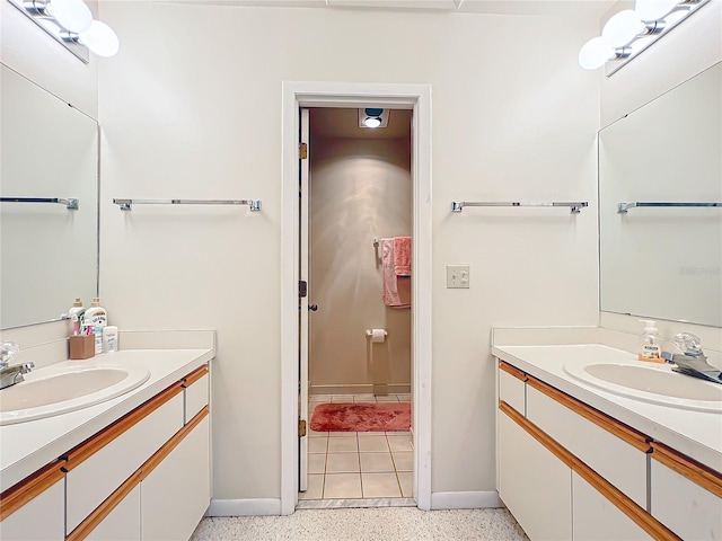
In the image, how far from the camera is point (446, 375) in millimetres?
1818

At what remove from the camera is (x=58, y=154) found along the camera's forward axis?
1.51 meters

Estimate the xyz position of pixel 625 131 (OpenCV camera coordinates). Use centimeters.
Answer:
(117, -62, 168)

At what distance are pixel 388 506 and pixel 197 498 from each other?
877mm

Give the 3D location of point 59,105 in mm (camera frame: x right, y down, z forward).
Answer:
(-1205, -660, 1512)

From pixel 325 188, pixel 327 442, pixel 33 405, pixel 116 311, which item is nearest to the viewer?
pixel 33 405

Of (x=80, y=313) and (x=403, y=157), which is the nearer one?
(x=80, y=313)

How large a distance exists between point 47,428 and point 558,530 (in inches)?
59.8

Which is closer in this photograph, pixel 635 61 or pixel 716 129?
pixel 716 129

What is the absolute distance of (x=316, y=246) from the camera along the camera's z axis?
11.0 feet

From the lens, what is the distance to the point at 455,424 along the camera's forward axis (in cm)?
182

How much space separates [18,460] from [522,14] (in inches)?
94.2

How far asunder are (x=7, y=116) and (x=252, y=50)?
98 cm

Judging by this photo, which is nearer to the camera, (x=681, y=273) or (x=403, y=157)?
(x=681, y=273)

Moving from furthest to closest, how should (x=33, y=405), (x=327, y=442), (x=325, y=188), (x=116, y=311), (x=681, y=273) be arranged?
(x=325, y=188) > (x=327, y=442) > (x=116, y=311) > (x=681, y=273) > (x=33, y=405)

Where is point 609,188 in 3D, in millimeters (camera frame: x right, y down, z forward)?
(1163, -383, 1771)

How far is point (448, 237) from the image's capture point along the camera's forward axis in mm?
1813

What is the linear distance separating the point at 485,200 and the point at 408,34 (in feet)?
2.84

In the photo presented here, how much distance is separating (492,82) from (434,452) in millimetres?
1800

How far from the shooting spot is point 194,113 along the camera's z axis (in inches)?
69.1

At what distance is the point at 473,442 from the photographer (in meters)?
1.83

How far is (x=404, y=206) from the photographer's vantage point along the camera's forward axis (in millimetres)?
3402

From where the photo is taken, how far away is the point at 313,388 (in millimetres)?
3402
